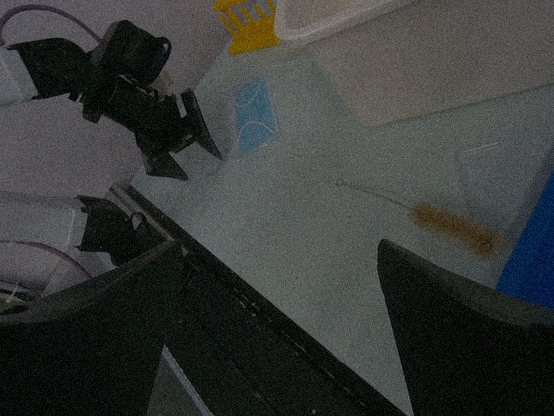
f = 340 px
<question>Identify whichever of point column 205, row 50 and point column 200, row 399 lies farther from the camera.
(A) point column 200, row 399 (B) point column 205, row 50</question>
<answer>B</answer>
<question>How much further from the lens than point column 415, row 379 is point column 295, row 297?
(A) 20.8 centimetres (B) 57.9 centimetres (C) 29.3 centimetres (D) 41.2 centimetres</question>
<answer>C</answer>
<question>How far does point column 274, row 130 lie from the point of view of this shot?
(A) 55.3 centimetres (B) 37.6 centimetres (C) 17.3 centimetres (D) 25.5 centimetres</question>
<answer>A</answer>
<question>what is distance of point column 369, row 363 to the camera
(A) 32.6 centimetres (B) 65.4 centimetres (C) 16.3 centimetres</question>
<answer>A</answer>
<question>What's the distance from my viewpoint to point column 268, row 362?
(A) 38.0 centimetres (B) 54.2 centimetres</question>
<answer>A</answer>
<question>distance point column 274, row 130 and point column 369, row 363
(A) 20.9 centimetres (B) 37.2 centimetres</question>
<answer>B</answer>
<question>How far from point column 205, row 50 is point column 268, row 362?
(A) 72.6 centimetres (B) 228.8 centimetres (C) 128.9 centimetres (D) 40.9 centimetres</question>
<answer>A</answer>
